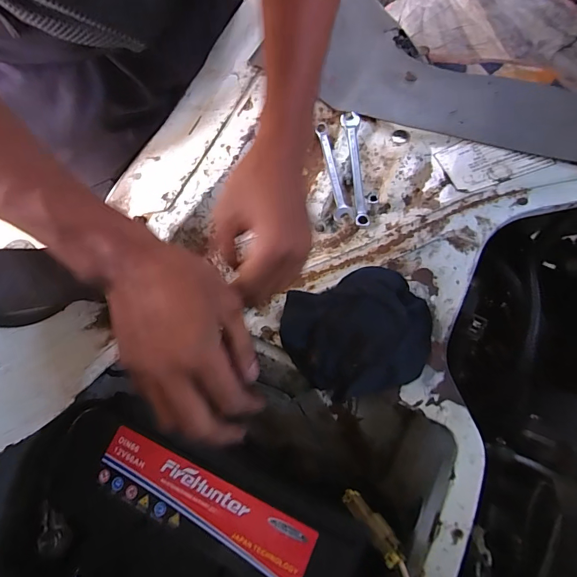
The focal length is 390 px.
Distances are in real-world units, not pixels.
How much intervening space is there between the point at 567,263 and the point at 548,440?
207mm

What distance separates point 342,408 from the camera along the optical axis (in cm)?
44.0

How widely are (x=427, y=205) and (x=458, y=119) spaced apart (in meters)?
0.128

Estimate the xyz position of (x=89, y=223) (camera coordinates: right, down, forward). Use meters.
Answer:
(-0.133, -0.044, 0.263)

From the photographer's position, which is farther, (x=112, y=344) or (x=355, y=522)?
(x=112, y=344)

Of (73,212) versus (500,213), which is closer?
(73,212)

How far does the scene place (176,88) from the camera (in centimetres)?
51.5

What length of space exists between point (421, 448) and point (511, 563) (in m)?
0.124

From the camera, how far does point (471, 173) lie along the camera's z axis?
437 mm

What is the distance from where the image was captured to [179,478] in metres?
0.350

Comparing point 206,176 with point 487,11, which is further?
point 487,11

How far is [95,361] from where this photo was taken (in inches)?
15.41

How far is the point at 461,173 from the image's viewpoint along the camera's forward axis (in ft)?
1.450

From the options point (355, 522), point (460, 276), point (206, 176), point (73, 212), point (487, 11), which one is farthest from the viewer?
point (487, 11)

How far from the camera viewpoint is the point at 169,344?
0.266 meters

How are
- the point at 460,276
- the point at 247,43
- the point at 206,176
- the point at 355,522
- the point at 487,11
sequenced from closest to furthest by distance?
1. the point at 355,522
2. the point at 460,276
3. the point at 206,176
4. the point at 247,43
5. the point at 487,11

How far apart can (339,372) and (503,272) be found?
229mm

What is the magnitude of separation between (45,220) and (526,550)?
49.5cm

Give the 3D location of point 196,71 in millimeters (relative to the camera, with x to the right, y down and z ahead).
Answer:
(-123, -291, 529)

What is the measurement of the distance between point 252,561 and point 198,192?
364mm

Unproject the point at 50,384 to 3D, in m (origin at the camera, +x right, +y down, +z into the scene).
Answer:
(-0.221, 0.089, 0.366)

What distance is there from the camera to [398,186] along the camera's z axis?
0.454m

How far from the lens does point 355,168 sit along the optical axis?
470 mm
